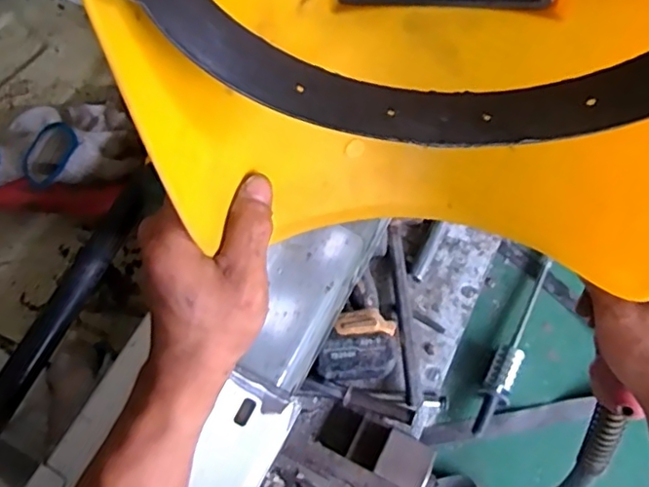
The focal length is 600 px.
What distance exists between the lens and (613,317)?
36.5 centimetres

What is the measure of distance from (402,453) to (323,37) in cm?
63.3

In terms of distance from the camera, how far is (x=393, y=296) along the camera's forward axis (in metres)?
0.933

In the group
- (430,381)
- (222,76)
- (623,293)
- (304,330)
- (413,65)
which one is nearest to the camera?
(222,76)

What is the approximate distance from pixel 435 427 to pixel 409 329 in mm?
576

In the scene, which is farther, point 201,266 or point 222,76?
point 201,266

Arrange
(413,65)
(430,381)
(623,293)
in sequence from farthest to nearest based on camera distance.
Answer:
1. (430,381)
2. (413,65)
3. (623,293)

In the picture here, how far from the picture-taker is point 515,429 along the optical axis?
1359 mm

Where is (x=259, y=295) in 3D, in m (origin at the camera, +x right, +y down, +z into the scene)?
(-0.034, 0.027, 0.311)

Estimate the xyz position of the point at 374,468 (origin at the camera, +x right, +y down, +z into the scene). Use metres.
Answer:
(0.067, 0.299, 0.792)

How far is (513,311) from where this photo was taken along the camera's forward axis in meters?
1.483

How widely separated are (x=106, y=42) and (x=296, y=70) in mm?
74

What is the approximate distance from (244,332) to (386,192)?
13.7 cm

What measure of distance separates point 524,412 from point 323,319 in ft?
3.408

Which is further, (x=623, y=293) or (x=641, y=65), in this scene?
(x=623, y=293)

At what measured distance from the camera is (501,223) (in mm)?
372

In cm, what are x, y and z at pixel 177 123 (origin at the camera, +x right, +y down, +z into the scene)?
(-6.2, -5.1, 25.2)

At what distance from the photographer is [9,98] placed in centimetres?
65.4

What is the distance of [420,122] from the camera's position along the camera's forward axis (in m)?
0.238

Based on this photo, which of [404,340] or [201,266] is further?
[404,340]

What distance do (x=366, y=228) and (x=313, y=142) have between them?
0.159m

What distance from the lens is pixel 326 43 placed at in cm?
31.2

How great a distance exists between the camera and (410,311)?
90.9cm
